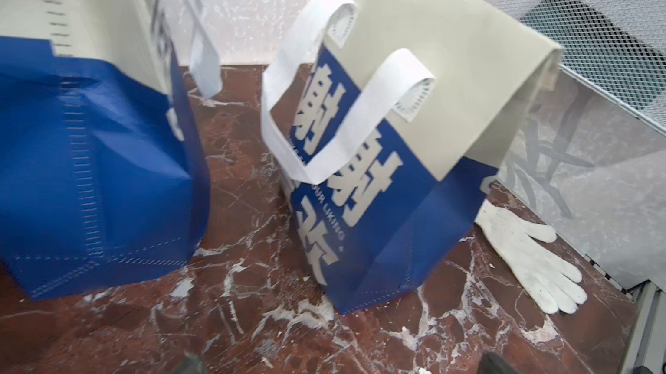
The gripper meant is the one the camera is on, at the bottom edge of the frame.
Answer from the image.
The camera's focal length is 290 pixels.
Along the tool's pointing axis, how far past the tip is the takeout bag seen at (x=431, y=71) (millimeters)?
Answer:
About 125 mm, forward only.
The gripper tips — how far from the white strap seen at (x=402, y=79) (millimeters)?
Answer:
Approximately 147 mm.
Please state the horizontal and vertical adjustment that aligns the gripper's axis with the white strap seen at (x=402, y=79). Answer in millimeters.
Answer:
Move 36 mm to the right and 72 mm up.
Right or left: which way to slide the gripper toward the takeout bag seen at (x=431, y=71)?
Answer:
From what I can see, right.
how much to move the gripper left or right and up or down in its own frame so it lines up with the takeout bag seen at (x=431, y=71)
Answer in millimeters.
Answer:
The alignment correction needed for the takeout bag seen at (x=431, y=71) in the gripper's own frame is 53 mm to the right and 75 mm up.
